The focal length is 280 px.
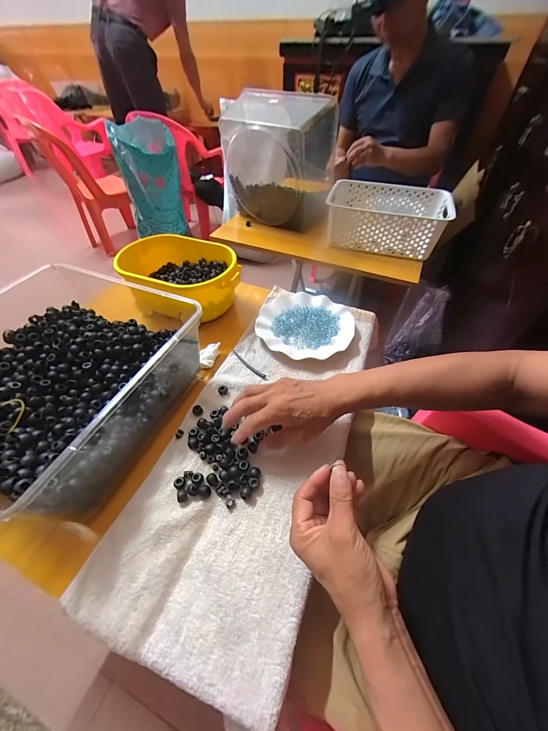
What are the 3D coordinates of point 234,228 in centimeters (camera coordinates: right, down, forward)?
(-12.2, -42.8, 88.2)

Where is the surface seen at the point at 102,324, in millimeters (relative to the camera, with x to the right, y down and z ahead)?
(-286, -68, 469)

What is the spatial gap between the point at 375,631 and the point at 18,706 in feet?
2.790

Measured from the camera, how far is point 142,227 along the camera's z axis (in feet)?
4.751

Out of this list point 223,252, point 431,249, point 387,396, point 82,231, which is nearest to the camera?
point 387,396

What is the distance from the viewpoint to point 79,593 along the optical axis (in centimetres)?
29.6

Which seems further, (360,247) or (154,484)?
(360,247)

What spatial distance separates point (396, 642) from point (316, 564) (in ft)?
0.259

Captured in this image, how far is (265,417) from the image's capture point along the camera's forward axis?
0.342 meters

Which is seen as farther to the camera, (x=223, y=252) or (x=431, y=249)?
(x=431, y=249)

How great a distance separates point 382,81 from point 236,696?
1.625 meters

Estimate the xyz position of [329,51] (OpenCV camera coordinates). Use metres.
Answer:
(0.245, -1.395, 1.249)

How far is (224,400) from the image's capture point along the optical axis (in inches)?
17.86

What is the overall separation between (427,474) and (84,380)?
53.0 cm

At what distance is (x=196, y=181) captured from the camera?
1619 mm

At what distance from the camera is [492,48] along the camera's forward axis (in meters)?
1.104

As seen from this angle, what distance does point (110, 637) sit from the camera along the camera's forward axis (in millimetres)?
277

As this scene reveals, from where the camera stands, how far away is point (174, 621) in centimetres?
28.4

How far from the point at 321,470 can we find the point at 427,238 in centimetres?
67.6

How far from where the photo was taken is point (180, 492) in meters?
0.354

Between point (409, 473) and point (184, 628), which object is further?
point (409, 473)

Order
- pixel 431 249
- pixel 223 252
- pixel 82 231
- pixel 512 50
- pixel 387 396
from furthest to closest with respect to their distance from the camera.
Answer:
1. pixel 82 231
2. pixel 512 50
3. pixel 431 249
4. pixel 223 252
5. pixel 387 396

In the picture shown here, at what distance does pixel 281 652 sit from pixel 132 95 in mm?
2613
